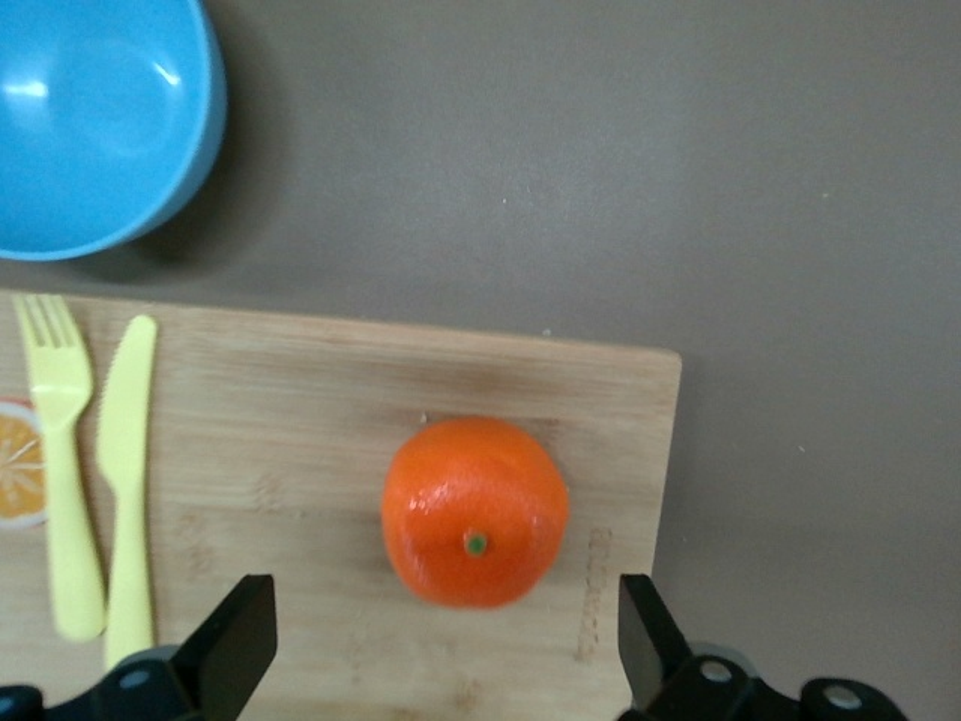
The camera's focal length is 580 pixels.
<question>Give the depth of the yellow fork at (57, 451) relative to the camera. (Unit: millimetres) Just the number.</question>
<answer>253</answer>
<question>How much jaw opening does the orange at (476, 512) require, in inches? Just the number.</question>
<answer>2.8</answer>
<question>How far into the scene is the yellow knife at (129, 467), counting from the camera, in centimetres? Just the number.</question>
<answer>25.8</answer>
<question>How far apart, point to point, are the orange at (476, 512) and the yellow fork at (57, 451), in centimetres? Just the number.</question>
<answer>19.1</answer>
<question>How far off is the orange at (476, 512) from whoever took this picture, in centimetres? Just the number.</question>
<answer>20.9</answer>
